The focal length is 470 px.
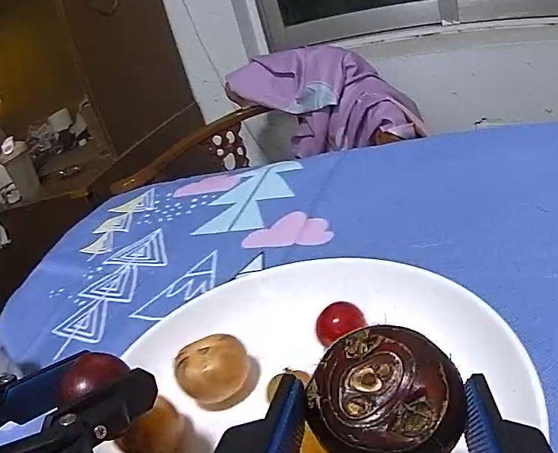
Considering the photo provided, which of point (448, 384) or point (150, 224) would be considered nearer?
point (448, 384)

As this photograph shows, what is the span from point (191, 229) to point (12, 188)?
106.3cm

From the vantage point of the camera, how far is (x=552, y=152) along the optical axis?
0.388 metres

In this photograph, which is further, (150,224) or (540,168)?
(150,224)

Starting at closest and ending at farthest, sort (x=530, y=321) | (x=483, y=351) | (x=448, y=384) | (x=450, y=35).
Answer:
1. (x=448, y=384)
2. (x=483, y=351)
3. (x=530, y=321)
4. (x=450, y=35)

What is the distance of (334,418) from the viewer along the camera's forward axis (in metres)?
0.106

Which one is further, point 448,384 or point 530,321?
point 530,321

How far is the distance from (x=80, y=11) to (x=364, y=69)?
735 millimetres

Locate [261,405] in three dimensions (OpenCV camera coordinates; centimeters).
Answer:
(-1.3, 10.3, 25.9)

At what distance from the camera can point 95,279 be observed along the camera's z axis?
0.487 m

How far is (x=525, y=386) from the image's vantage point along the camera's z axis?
0.176m

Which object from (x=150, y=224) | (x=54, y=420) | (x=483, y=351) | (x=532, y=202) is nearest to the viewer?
(x=54, y=420)

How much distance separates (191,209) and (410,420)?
460 mm

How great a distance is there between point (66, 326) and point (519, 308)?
16.02 inches

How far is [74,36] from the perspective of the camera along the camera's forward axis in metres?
1.028

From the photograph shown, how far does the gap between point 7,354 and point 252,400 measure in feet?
0.752

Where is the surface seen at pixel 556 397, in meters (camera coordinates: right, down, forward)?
(0.139, 0.087, 0.197)

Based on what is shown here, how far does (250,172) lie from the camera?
552 mm

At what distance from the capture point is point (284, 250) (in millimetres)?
403

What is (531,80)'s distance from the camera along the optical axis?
107.3cm

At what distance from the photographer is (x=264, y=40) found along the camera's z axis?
4.612ft

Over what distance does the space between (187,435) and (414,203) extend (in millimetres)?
264

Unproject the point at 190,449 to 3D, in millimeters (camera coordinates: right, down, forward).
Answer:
(-56, 125, 247)
